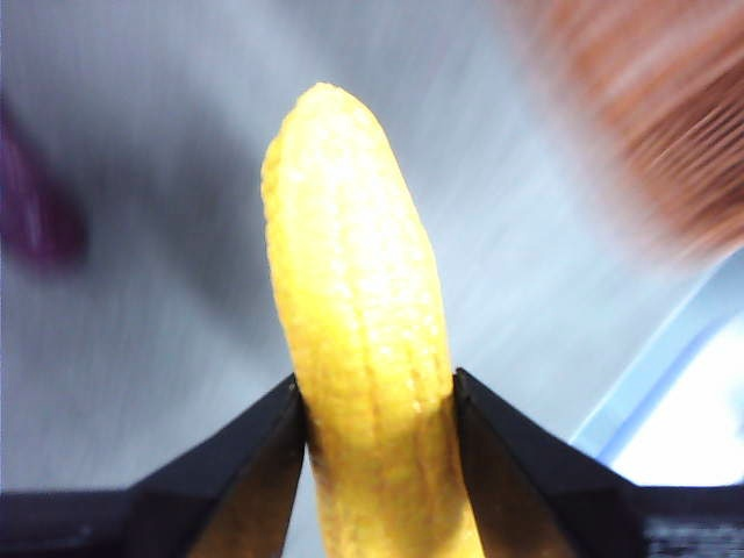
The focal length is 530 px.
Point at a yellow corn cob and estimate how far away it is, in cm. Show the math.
Pixel: (355, 281)
Endpoints: (287, 338), (442, 313)
Size in pixels = sqrt((442 - 287)^2 + (338 - 313)^2) = 157 px
Real size: about 3.4 cm
Depth = focal length * real size / size in pixels = 530 * 3.4 / 157 = 11.5 cm
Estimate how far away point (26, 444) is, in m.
0.252
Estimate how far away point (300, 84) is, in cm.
32.0
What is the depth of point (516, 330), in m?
0.340
